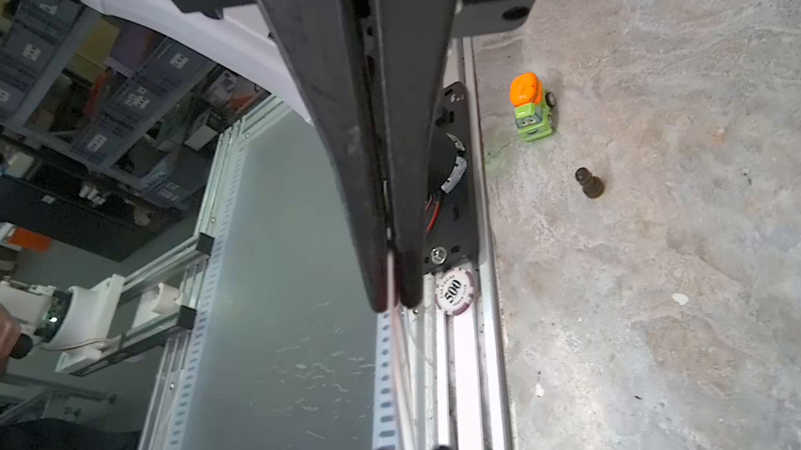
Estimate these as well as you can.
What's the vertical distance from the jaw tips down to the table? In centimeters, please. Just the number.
25.8

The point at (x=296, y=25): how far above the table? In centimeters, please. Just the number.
30.6

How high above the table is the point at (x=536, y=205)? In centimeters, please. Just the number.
0.0

